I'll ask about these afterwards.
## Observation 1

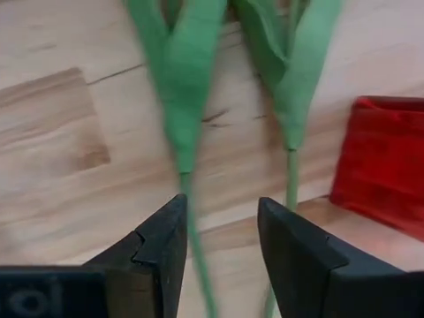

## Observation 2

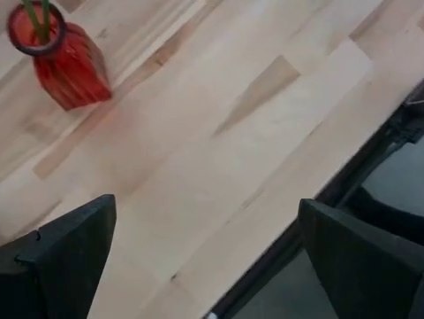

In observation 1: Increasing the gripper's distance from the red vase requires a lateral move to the left.
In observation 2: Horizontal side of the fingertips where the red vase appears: left
